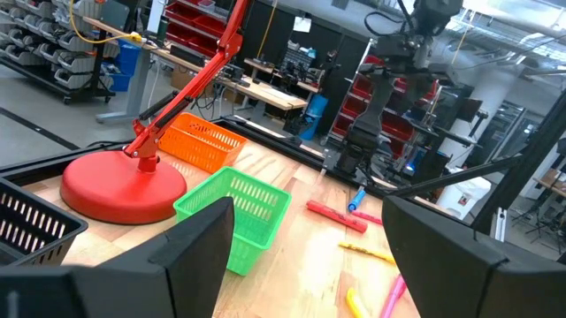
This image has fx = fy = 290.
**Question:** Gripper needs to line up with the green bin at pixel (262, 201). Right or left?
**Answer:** Left.

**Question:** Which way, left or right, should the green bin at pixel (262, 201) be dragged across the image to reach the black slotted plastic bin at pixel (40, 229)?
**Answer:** Left.

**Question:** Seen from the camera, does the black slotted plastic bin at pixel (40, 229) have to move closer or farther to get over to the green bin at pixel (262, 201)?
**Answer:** Farther.

